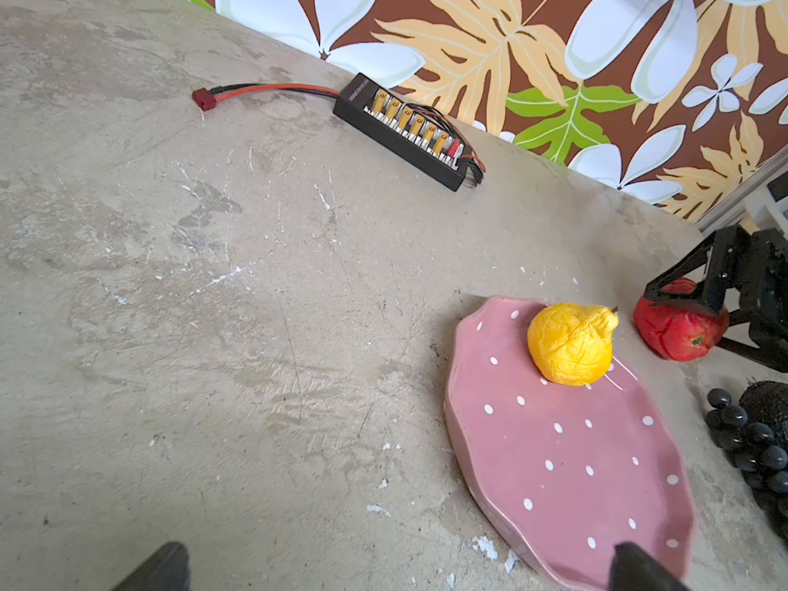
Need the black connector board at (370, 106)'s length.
approx. 13.8 centimeters
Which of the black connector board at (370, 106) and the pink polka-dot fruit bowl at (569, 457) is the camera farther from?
the black connector board
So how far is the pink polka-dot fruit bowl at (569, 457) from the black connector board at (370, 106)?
approx. 33.8 centimeters
